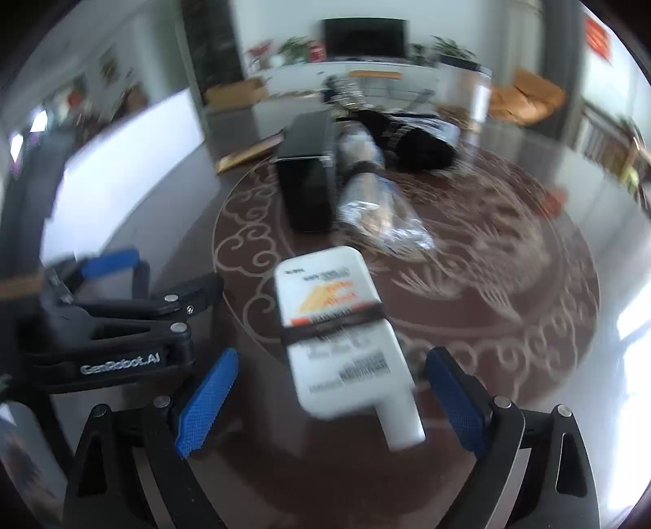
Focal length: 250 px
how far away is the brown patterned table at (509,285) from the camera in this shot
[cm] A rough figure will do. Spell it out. Twelve centimetres
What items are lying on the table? White bottle, black box, clear plastic-wrapped item, black bundle
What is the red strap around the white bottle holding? The strap around the white bottle is dark, not red.
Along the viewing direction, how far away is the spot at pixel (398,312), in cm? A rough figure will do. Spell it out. Eleven centimetres
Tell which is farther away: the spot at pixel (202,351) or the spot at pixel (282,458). The spot at pixel (202,351)
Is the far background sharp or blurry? Somewhat blurry
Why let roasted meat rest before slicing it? Resting helps the meat keep more of its juices when it is cut.
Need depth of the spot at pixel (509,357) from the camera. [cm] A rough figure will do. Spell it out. Nine centimetres
